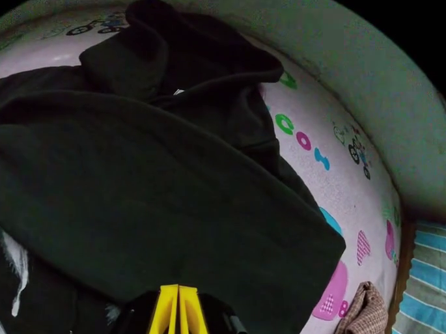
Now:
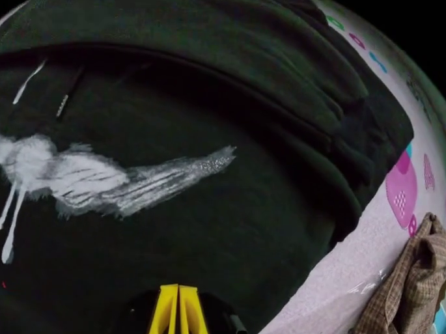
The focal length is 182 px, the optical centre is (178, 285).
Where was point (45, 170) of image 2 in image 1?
out of view
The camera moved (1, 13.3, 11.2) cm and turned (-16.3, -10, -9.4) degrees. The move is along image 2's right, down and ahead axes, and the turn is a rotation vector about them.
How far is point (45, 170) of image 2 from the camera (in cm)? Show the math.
In image 1: out of view, so can't triangulate
Depth by eye: about 11.3 cm
